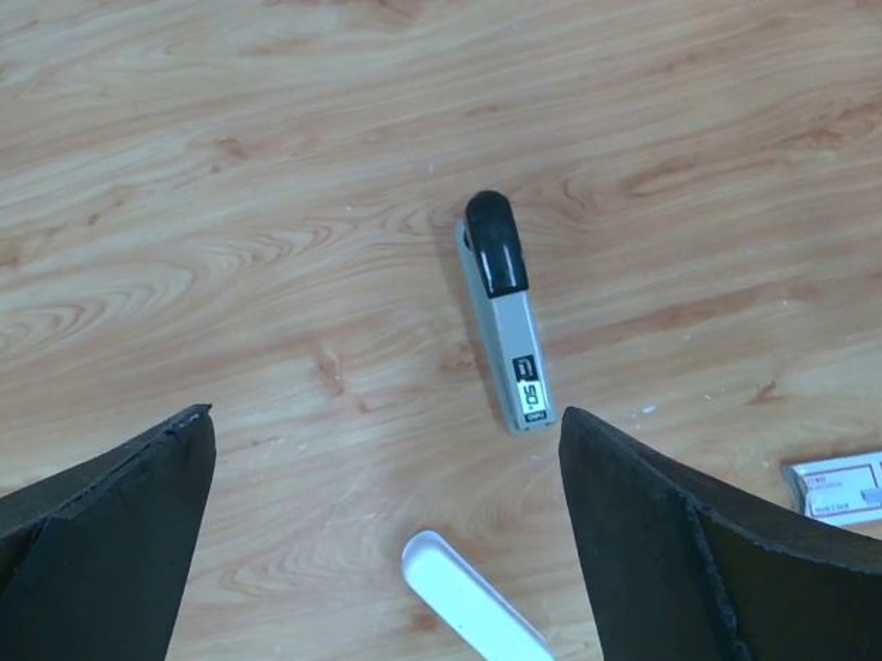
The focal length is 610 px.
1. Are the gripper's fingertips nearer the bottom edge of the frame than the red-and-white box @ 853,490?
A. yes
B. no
B. no
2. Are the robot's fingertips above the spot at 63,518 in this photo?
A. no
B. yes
B. yes
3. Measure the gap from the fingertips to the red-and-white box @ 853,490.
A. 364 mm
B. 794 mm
A. 364 mm
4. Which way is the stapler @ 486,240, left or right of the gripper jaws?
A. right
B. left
A. right
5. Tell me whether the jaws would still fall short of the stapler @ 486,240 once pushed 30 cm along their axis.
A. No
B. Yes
A. No
